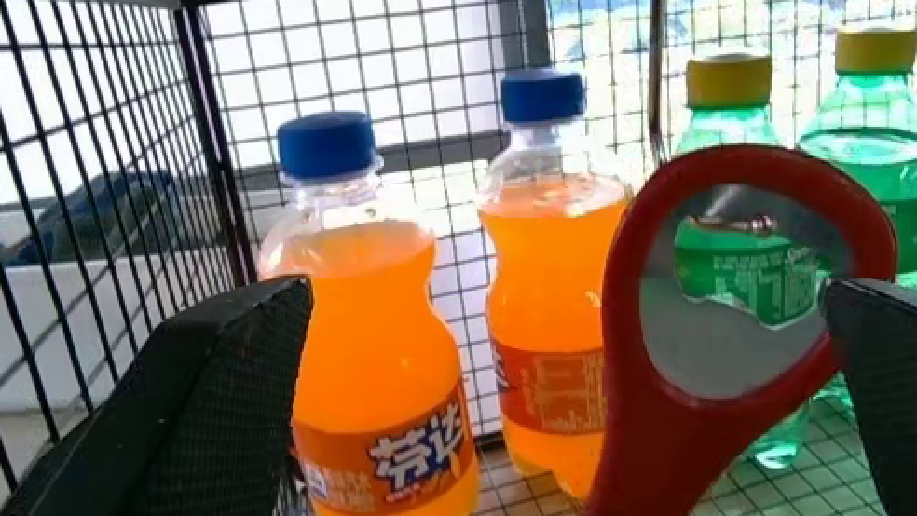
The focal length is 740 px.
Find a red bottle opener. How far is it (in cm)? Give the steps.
Pixel: (666, 414)
Edge pixels: (602, 302), (788, 413)
Apparent size = √((788 - 602)² + (413 - 302)²) = 217 px
True size ≈ 4.1 cm
Distance from the camera = focal length × true size / apparent size = 740 × 4.1 / 217 = 14.0 cm
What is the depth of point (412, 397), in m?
0.241
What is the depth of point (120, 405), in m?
0.064
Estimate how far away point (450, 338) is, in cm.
26.1
